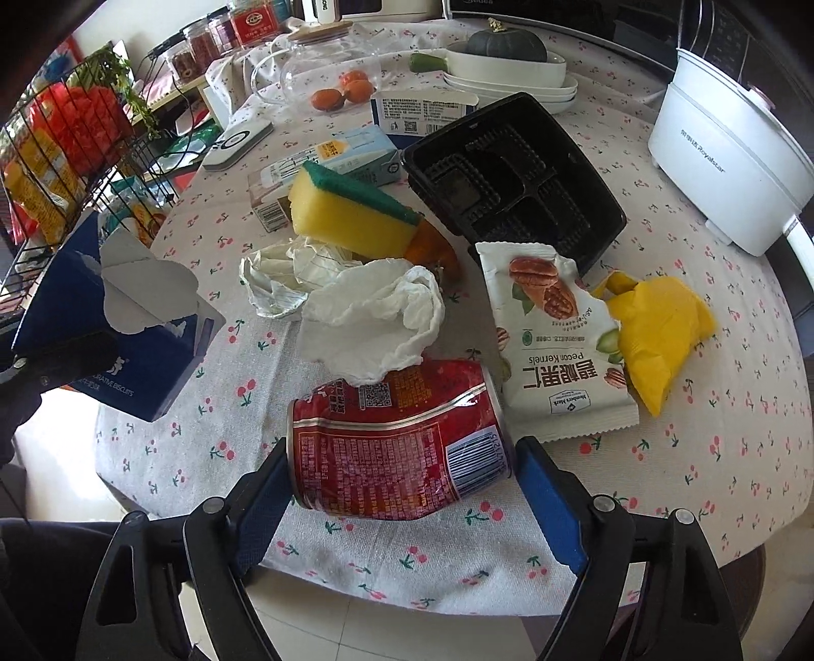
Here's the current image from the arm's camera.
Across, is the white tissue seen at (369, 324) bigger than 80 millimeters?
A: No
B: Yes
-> A
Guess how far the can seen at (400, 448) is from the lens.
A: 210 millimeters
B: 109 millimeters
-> B
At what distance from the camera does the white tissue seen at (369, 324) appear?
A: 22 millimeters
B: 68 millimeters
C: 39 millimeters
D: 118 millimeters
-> D
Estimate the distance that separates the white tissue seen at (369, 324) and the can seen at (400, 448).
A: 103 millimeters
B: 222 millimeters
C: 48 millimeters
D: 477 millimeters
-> C
